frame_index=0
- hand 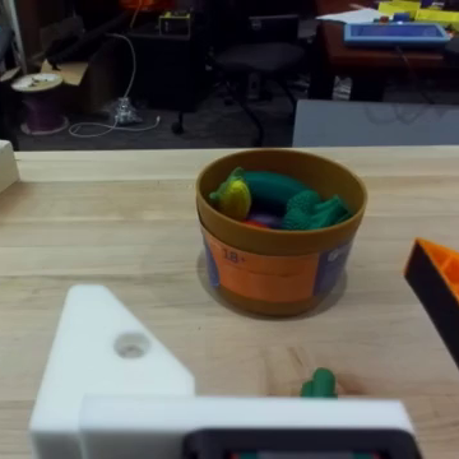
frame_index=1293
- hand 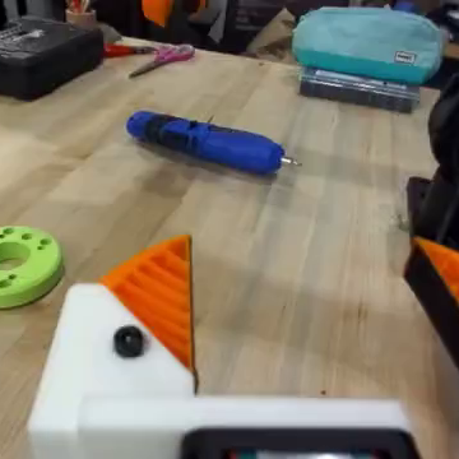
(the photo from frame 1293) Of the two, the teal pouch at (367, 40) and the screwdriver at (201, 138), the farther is the teal pouch.
